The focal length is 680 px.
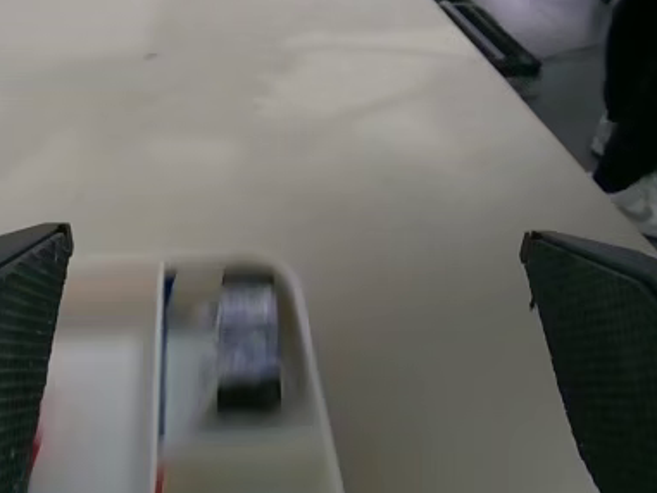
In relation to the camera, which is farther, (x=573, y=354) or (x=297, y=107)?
(x=297, y=107)

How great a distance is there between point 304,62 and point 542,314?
0.22m

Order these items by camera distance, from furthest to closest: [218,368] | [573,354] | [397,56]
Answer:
[397,56] > [218,368] > [573,354]

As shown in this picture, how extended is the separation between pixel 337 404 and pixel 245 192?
8.9cm

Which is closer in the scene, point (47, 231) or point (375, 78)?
point (47, 231)

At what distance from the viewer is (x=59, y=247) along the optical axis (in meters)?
0.10

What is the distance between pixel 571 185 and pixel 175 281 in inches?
5.61

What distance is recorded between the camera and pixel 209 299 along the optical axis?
18.5cm

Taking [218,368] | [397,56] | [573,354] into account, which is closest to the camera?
[573,354]

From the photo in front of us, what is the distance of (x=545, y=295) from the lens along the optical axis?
102 mm

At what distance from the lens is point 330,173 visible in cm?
23.9

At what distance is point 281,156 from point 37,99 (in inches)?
4.14

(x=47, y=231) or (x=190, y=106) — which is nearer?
(x=47, y=231)

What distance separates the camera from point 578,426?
0.09 meters

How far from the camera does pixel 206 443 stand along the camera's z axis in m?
0.15

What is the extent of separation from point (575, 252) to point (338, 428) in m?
0.08

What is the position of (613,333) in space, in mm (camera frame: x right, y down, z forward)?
(33, 10, 84)

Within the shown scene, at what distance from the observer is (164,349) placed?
0.561 feet

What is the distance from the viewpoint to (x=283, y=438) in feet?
0.51

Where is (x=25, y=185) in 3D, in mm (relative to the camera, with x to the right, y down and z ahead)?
(-102, -20, 218)

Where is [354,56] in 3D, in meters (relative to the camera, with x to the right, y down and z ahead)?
(0.011, -0.087, 0.309)

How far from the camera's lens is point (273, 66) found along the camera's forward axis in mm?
296

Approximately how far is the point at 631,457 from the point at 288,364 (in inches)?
3.98
